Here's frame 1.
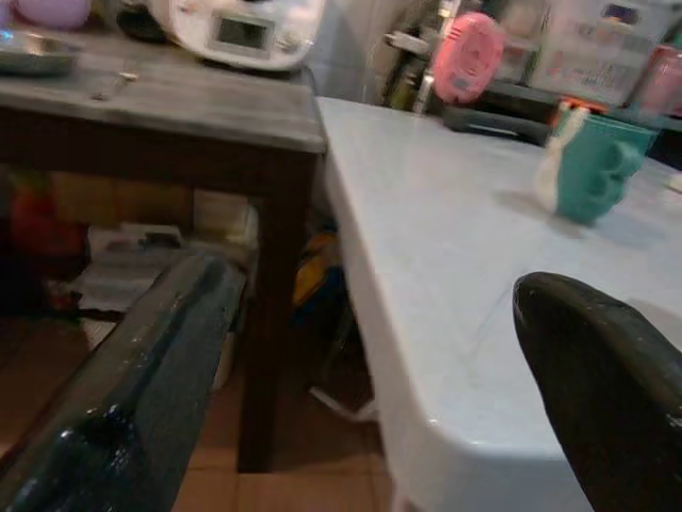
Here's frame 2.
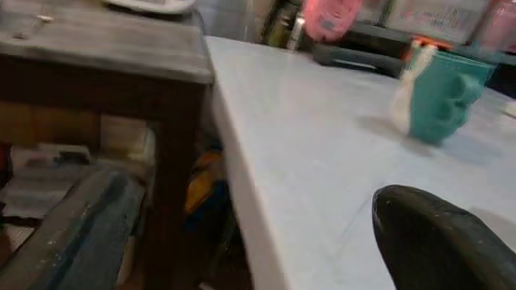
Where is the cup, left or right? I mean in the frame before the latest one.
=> right
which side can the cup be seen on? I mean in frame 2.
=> right
